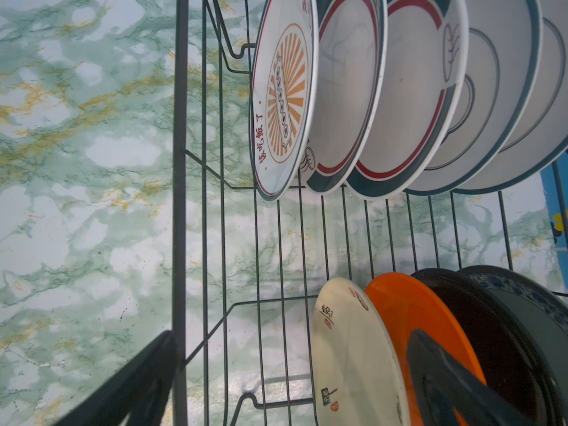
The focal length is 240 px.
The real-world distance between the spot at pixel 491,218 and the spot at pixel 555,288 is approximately 0.119 metres.
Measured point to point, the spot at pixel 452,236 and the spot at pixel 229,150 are 0.306 metres apart.
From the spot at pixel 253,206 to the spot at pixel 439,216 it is 0.242 metres.
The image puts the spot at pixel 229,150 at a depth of 0.300 metres.
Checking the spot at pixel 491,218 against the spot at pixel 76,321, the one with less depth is the spot at pixel 76,321.
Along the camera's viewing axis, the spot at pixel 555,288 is 0.316 metres out.
